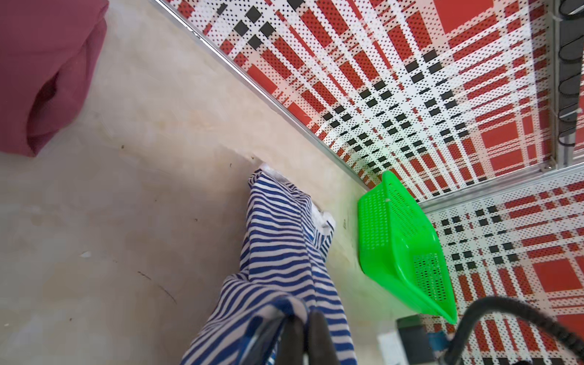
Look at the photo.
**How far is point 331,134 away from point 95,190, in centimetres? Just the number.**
51

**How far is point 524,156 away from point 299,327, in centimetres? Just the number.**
85

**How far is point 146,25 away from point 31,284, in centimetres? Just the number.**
30

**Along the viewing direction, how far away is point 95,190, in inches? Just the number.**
9

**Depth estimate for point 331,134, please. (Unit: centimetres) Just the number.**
64

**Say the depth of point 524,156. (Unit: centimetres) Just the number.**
64

